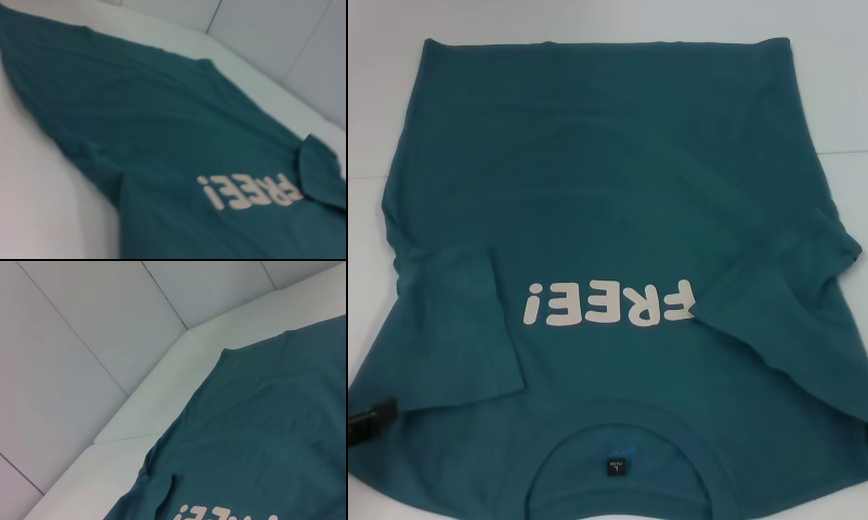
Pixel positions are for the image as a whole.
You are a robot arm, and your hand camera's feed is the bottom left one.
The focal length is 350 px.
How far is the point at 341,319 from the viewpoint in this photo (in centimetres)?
66.4

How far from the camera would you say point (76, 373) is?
1030mm

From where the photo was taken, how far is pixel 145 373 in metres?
1.189

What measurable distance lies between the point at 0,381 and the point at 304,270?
0.845 metres

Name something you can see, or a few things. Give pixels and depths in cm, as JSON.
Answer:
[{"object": "shirt", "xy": [267, 421], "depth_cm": 55.3}]

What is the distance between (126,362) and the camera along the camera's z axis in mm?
1147

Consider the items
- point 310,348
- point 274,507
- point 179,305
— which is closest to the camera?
point 274,507

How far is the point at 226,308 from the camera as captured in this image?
1.176 m

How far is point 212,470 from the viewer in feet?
1.786

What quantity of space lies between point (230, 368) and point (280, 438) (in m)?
0.329

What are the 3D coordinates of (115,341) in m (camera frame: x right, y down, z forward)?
(-0.183, -0.157, 1.132)

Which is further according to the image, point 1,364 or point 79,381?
point 79,381

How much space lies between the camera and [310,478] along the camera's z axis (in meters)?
0.412

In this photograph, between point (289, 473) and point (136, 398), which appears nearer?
point (289, 473)

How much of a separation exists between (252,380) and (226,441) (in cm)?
17.0

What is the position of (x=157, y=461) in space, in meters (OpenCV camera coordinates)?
(-0.029, 0.136, 0.677)

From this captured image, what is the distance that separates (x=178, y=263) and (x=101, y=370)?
0.433 m

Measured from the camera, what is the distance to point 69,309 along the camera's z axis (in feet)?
3.422
